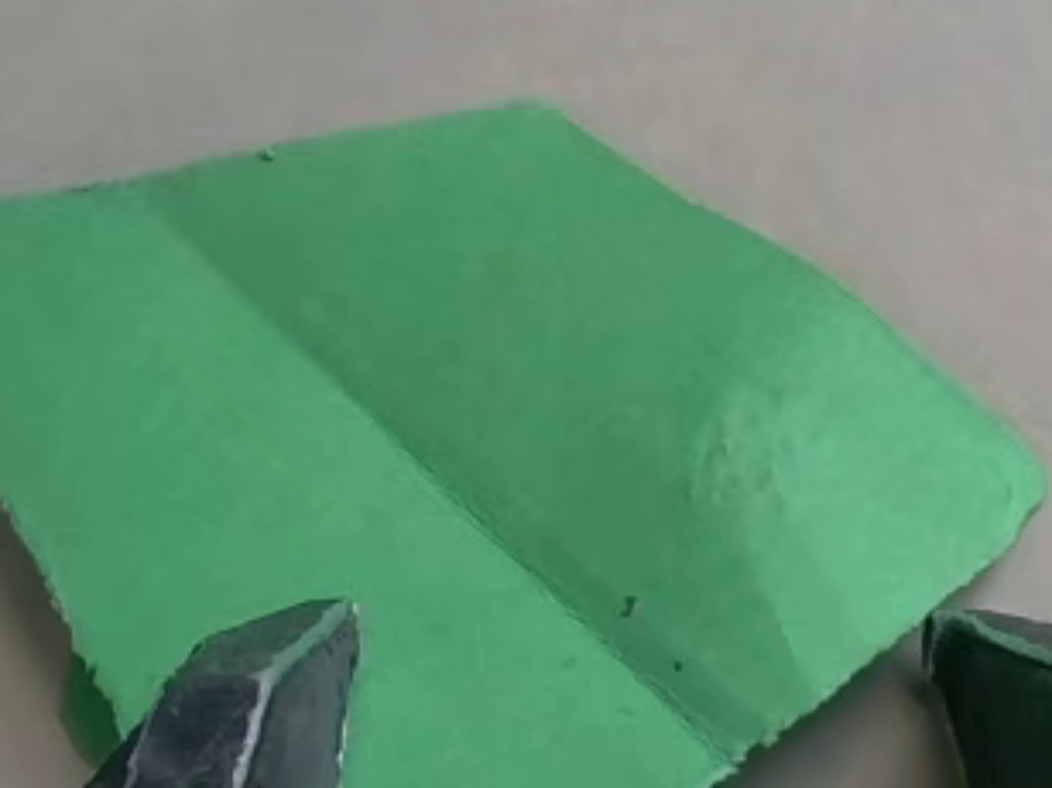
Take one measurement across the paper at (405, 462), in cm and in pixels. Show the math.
True size ≈ 7.2 cm
Edge pixels: (101, 689), (728, 222)
Size in pixels = sqrt((728 - 101)^2 + (689 - 222)^2) = 782 px
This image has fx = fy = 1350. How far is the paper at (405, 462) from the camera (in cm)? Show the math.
Distance from the camera = focal length * true size / size in pixels = 1350 * 7.2 / 782 = 12.4 cm
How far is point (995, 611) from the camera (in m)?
0.103
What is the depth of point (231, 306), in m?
0.146
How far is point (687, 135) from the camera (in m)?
0.153
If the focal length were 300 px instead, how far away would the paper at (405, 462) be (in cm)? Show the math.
Distance from the camera = focal length * true size / size in pixels = 300 * 7.2 / 782 = 2.8 cm
